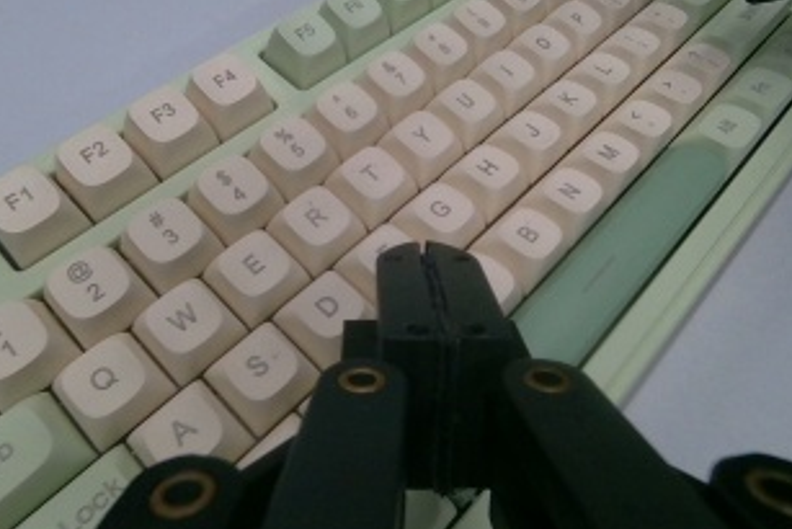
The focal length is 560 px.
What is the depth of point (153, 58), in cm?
20.4
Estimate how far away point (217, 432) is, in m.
0.107
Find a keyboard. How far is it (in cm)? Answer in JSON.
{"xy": [543, 109], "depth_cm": 16.1}
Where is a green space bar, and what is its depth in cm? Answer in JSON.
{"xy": [589, 290], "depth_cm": 12.9}
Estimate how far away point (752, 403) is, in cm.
14.2
